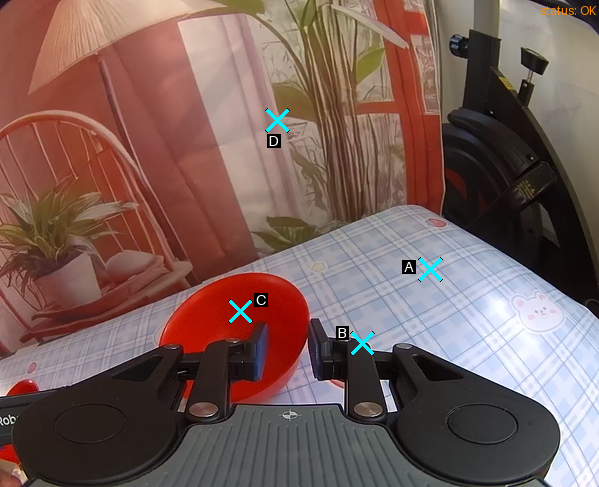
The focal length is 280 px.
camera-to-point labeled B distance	0.096 meters
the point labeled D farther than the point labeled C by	0.121 meters
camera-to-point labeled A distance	0.253 meters
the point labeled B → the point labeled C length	0.156 meters
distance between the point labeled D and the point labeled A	0.278 meters
